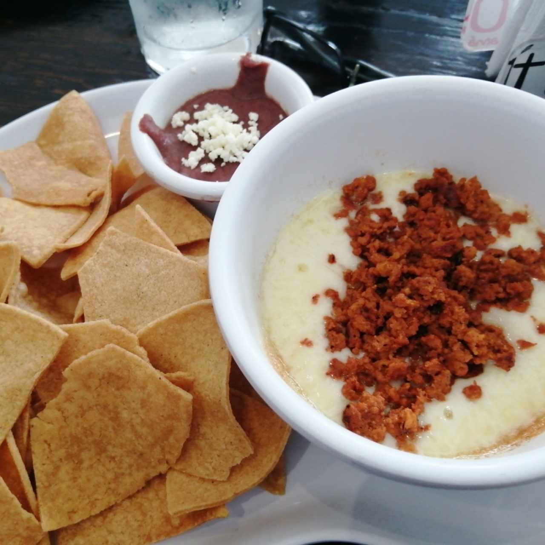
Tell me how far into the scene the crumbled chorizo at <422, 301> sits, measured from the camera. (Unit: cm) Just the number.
27.0
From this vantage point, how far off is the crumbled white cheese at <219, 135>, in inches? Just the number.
13.6
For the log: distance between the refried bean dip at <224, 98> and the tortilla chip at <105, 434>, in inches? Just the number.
6.5
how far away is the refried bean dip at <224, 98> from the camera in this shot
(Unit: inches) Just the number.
14.6
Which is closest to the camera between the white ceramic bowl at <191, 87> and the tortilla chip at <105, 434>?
tortilla chip
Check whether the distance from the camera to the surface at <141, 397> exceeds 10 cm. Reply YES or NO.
YES
